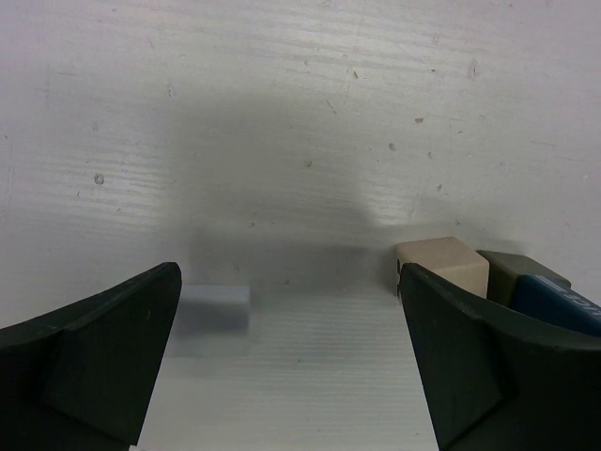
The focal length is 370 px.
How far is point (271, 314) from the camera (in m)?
0.18
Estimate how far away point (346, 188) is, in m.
0.16
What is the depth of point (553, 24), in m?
0.15
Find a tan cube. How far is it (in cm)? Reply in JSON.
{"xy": [447, 257], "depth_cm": 15.3}
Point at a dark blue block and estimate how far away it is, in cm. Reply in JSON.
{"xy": [543, 300], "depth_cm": 13.6}
